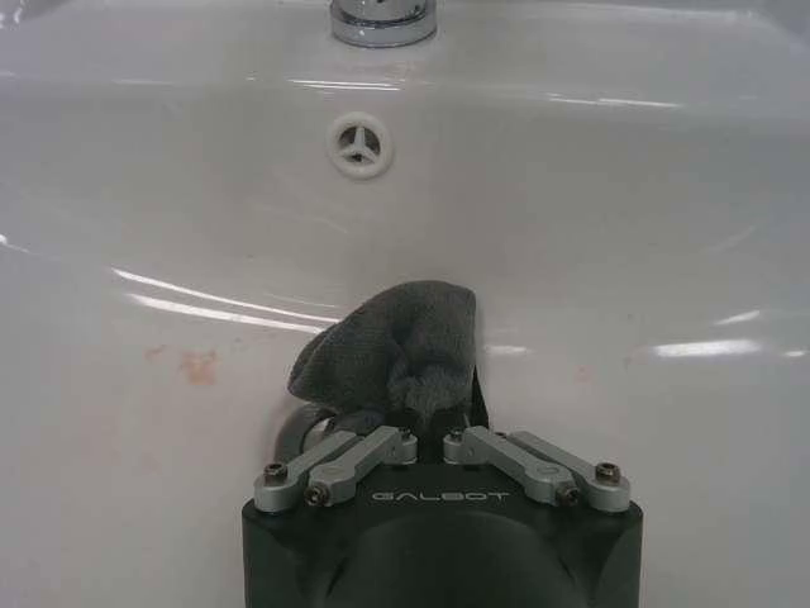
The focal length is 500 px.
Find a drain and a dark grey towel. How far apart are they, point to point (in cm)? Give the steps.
Drain: at (358, 145), depth ≈ 20.8 cm
Dark grey towel: at (400, 355), depth ≈ 20.7 cm
Offset across the image ≈ 9.0 cm
Depth offset = 20.8 - 20.7 = 0.1 cm
Total distance = sqrt(offset across the image^2 + depth offset^2) = sqrt(9.0^2 + 0.1^2) = 9.0 cm
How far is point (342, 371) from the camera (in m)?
0.203
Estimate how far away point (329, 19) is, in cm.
23.5
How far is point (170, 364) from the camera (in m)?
0.248
